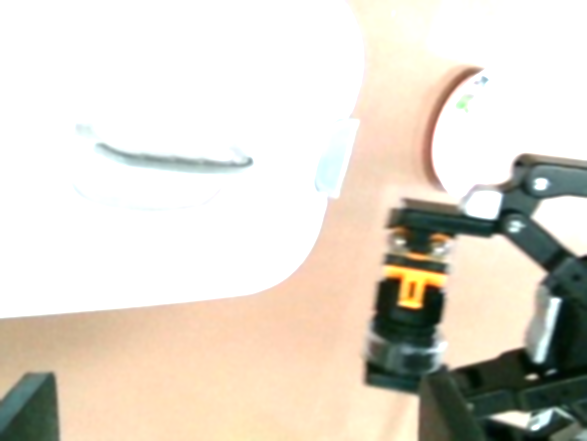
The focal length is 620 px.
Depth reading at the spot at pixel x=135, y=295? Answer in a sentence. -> From the viewpoint of this photo, the spot at pixel x=135, y=295 is 42.0cm away.
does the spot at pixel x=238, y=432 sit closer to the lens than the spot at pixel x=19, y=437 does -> no
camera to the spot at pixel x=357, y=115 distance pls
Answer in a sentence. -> The spot at pixel x=357, y=115 sits 70.2cm from the camera.
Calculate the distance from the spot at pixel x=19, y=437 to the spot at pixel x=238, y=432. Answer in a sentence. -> Measured point to point, the spot at pixel x=19, y=437 and the spot at pixel x=238, y=432 are 68.0cm apart.
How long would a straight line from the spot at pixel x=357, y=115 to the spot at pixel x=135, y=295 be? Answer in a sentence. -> The spot at pixel x=357, y=115 and the spot at pixel x=135, y=295 are 37.7cm apart.
